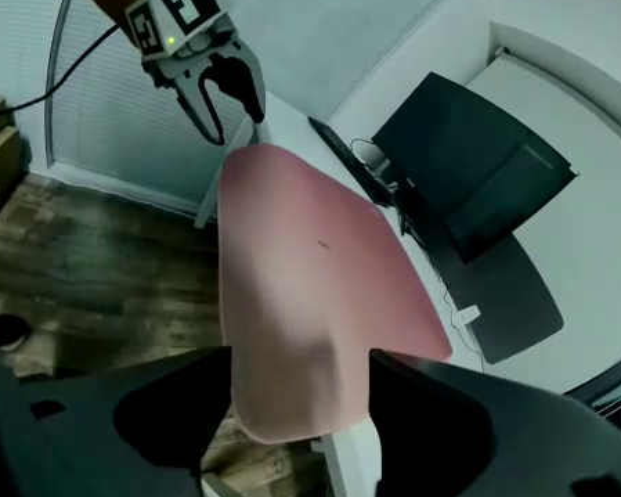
Operator: So how far away from us is point <195, 216> in this picture? Tell me briefly.
Robot: The range from the camera to point <195, 216> is 105.7cm.
Operator: So how far away from us is point <197, 227> in this picture? Tell me briefly.
Robot: The range from the camera to point <197, 227> is 104.7cm.
Operator: So how far away from us is point <339, 201> in this picture? Tell me briefly.
Robot: The range from the camera to point <339, 201> is 37.9cm.
